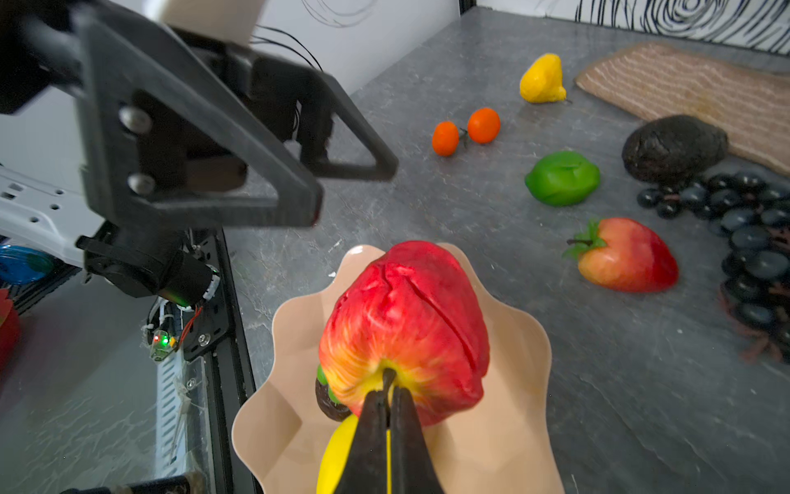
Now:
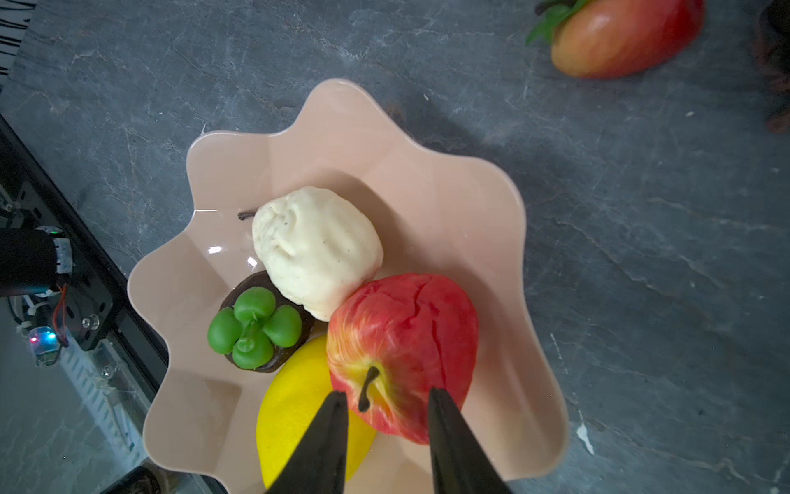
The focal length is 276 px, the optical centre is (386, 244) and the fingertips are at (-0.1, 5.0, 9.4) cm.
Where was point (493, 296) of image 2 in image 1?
[521, 416]
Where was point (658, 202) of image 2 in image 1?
[662, 388]
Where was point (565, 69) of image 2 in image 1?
[586, 277]
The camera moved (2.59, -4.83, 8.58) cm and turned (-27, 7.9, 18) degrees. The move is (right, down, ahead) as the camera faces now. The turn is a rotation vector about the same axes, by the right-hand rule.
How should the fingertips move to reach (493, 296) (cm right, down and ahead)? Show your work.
In image 1: (521, 416)
Lens distortion: small, but non-square pixels can throw off triangulation
Depth ≈ 13.8 cm
Right of the camera ≈ 5.4 cm
Down from the camera ≈ 2.4 cm
Offset = (right, down, depth) - fingertips = (5.4, 2.4, 13.8) - (-0.1, 5.0, 9.4) = (5.5, -2.6, 4.4) cm
Between the fingers? no
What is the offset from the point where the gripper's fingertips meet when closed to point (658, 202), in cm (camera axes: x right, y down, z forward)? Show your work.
In image 1: (662, 388)
Lens distortion: small
Corrected for the turn = (662, 388) rotated by (27, -7.9, -18) degrees = (591, 171)
Disparity in x = 591 - 658 = -67 px
Pixels from centre = 591 - 386 = 205 px
Depth = (focal length * move right - pixels from centre * move ahead) / disparity = (276 * 2.59 - 205 * 8.58) / (-67) = (714.84 - 1758.9) / (-67) = -1044.06 / (-67) = 15.6 cm
Right of the camera ≈ 15.5 cm
Down from the camera ≈ -2.2 cm
Offset = (right, down, depth) - fingertips = (15.5, -2.2, 15.6) - (-0.1, 5.0, 9.4) = (15.6, -7.2, 6.2) cm
Between the fingers? no
